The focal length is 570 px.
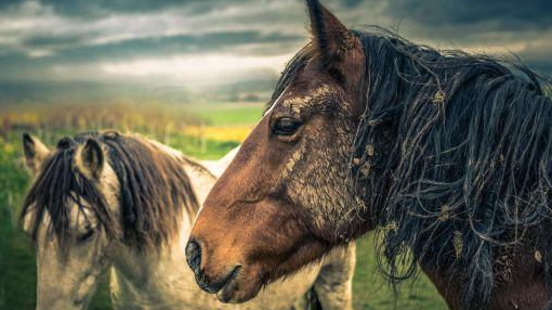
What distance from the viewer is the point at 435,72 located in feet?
8.13

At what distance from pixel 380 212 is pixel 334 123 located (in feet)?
1.50

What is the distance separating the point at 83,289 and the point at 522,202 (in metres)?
3.13

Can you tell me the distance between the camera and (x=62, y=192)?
398cm

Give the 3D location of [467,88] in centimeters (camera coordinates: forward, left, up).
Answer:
(242, -81, 28)

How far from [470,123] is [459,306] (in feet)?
2.54

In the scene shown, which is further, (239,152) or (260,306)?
(260,306)

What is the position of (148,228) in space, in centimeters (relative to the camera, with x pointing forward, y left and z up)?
(437, 96, -55)

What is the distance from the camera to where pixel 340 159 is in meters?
2.45

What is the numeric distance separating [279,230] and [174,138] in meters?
8.93

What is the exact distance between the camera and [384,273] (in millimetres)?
2530

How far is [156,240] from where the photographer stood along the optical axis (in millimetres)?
4412

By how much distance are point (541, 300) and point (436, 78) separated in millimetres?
975

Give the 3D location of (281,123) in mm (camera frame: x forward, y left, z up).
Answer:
(2468, -26, 137)

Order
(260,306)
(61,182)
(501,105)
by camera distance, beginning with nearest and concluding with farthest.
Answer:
(501,105) < (61,182) < (260,306)

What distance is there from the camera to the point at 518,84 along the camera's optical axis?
2406 millimetres

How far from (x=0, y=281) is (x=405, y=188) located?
25.3 ft

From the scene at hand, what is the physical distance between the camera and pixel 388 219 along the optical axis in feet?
8.05

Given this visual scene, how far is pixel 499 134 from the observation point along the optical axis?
2.32 metres

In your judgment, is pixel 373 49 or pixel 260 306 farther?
pixel 260 306

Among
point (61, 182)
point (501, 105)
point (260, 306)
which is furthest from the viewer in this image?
point (260, 306)

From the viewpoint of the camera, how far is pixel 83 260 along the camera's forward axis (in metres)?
4.09
